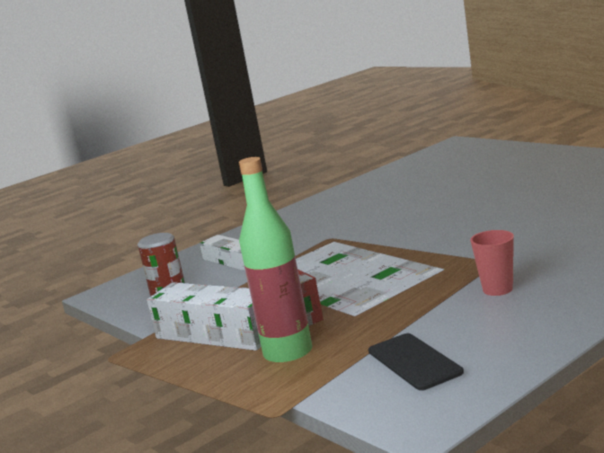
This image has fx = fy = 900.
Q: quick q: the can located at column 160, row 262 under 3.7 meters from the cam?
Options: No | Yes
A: Yes
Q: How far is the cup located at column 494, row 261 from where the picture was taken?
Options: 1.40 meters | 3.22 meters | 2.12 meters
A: 1.40 meters
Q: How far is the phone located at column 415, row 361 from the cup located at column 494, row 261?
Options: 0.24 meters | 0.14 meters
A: 0.24 meters
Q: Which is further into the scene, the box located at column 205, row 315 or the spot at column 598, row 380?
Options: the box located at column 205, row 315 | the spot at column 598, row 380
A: the spot at column 598, row 380
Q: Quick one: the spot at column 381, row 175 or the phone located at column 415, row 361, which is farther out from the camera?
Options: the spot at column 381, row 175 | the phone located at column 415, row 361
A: the spot at column 381, row 175
